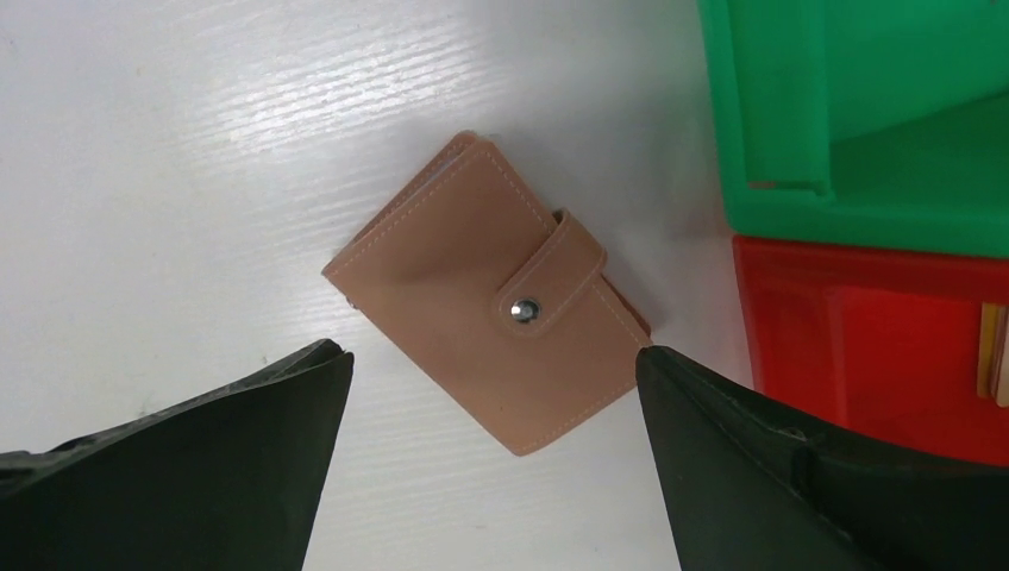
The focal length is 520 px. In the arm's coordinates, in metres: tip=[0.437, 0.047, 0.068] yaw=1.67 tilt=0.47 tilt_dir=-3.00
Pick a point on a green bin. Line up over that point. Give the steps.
Green bin: pixel (859, 83)
Where the gripper would land: (494, 305)
Gap right in the picture ≈ 0.116 m
Gap up in the picture ≈ 0.072 m
Picture right, in the arm's axes = (cos(yaw), sin(yaw)) = (cos(1.67), sin(1.67)) = (-0.099, 0.995)
Picture up, in the arm's axes = (-sin(yaw), cos(yaw)) = (-0.995, -0.099)
Move = gap right · picture right + gap up · picture up = 0.116 · (-0.099, 0.995) + 0.072 · (-0.995, -0.099) = (-0.083, 0.108) m
Target = tip + move = (0.437, 0.047) + (-0.083, 0.108) = (0.354, 0.155) m
Length of the move = √((-0.083)² + 0.108²) = 0.136 m
Lined up to begin with (within 0.02 m)? 0.136 ≥ 0.02, so no
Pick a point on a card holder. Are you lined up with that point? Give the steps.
Card holder: pixel (468, 270)
Where the gripper would land: (494, 305)
Gap right in the picture ≈ -0.009 m
Gap up in the picture ≈ 0.012 m
Picture right, in the arm's axes = (cos(yaw), sin(yaw)) = (cos(1.67), sin(1.67)) = (-0.099, 0.995)
Picture up, in the arm's axes = (-sin(yaw), cos(yaw)) = (-0.995, -0.099)
Move = gap right · picture right + gap up · picture up = -0.009 · (-0.099, 0.995) + 0.012 · (-0.995, -0.099) = (-0.011, -0.010) m
Target = tip + move = (0.437, 0.047) + (-0.011, -0.010) = (0.426, 0.037) m
Length of the move = √((-0.011)² + (-0.010)²) = 0.015 m
Lined up (within 0.02 m)? 0.015 < 0.02, so yes
